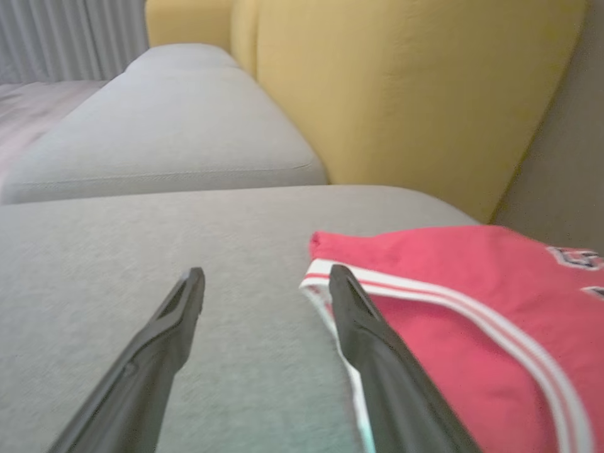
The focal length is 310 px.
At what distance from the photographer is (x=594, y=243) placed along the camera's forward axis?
495 mm

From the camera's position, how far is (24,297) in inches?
7.13

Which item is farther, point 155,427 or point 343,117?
point 343,117

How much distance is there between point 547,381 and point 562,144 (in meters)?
0.543

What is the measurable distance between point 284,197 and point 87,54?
11.599 feet

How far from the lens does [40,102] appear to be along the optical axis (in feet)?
7.032

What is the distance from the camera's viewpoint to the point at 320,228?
0.984 feet

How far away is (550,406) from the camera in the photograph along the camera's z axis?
119 millimetres

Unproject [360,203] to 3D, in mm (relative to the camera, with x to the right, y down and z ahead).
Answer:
(65, -25, 364)

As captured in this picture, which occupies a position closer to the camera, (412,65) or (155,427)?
(155,427)

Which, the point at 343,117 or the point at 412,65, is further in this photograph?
the point at 343,117

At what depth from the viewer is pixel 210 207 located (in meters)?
0.317

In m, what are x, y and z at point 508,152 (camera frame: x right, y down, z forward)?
(0.341, -0.121, 0.564)

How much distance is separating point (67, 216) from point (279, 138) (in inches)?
16.22

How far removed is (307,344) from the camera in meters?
0.185

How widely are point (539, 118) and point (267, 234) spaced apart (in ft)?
1.699

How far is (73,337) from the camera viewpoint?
162 mm

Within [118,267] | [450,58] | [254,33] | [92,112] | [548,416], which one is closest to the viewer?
[548,416]

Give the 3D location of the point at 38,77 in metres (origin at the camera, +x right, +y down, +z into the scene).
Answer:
(-2.520, -1.456, 2.738)

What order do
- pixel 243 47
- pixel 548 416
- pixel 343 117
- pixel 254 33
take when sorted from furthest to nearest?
pixel 243 47 > pixel 254 33 > pixel 343 117 > pixel 548 416

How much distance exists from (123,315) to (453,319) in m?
0.188

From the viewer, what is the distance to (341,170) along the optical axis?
22.81 inches

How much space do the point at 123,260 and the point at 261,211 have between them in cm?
14.1
